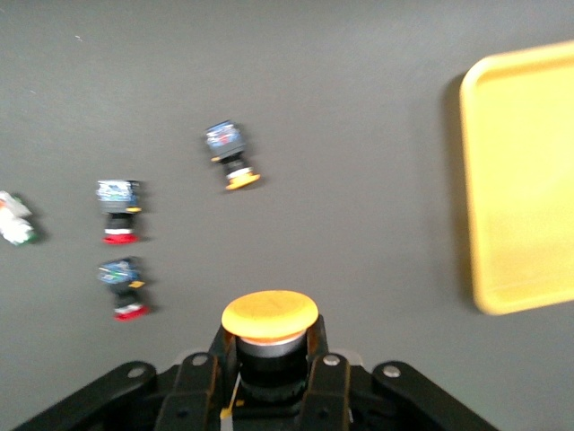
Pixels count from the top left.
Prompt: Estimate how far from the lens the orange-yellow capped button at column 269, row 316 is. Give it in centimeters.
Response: 13.6 cm

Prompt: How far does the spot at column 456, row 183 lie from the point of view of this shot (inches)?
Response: 18.2 in

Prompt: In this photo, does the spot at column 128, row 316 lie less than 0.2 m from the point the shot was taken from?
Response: no

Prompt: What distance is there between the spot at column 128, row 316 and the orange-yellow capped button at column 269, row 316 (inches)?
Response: 14.7 in

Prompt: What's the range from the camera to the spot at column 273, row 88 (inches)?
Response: 16.9 in

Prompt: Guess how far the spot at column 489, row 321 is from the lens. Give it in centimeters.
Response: 50.0 cm

